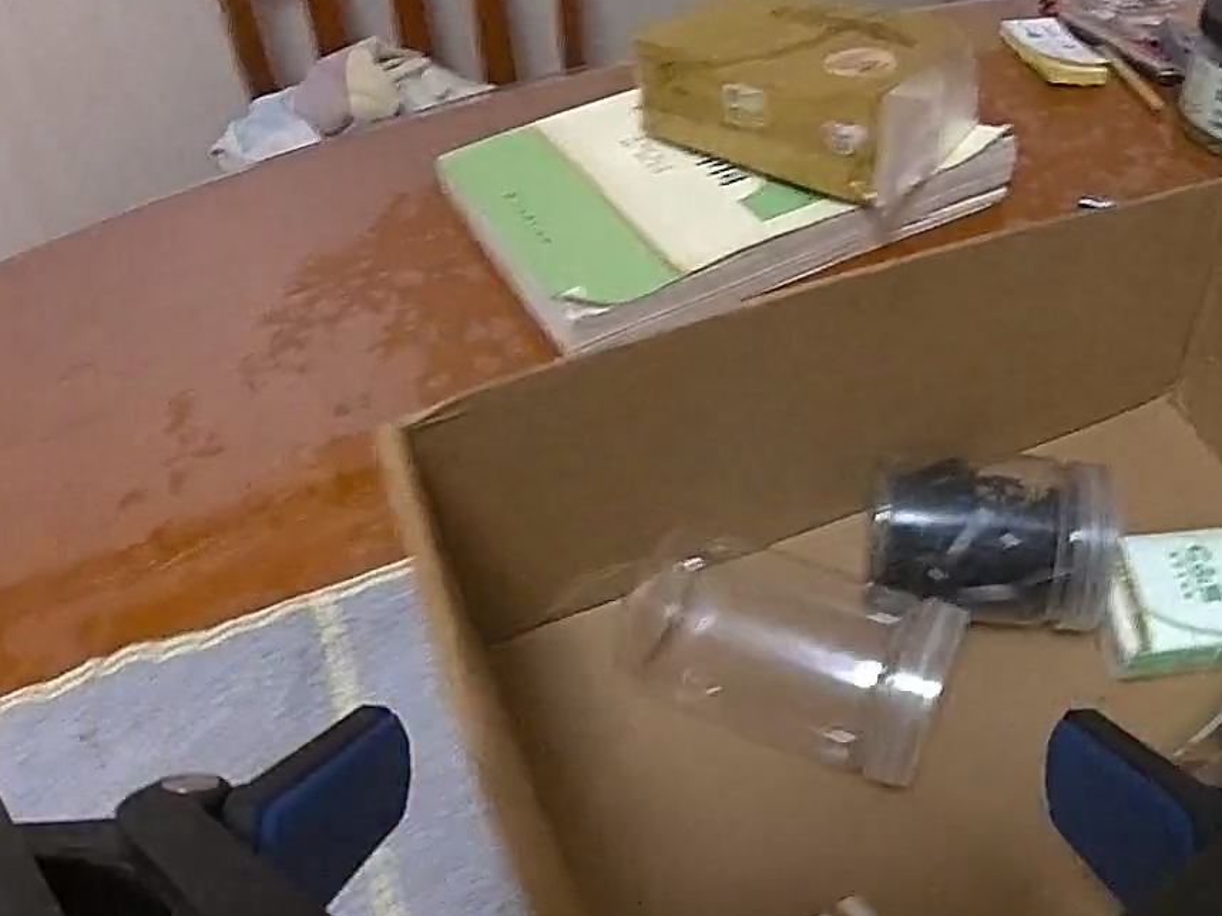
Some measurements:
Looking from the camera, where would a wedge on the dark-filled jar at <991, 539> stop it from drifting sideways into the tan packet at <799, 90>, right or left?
Left.
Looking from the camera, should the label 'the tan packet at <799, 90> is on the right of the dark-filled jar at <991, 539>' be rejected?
Yes.
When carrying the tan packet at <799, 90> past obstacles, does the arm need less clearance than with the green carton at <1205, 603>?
No.
